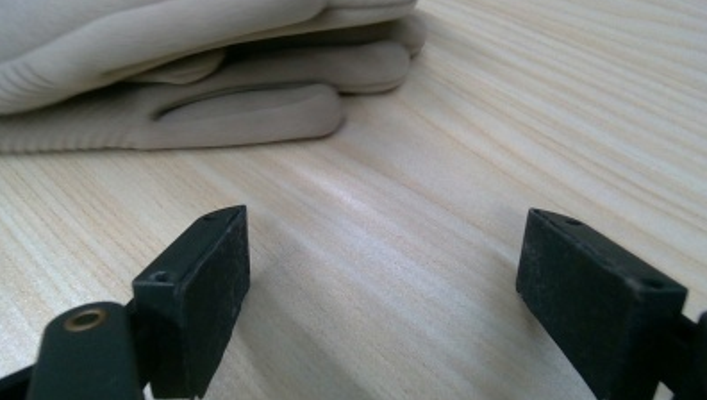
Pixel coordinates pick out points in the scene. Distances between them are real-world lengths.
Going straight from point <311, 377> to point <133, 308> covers 50 millimetres.
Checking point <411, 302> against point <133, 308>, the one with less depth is point <133, 308>.
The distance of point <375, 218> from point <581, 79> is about 99 millimetres.
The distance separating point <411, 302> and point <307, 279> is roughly 29 millimetres.
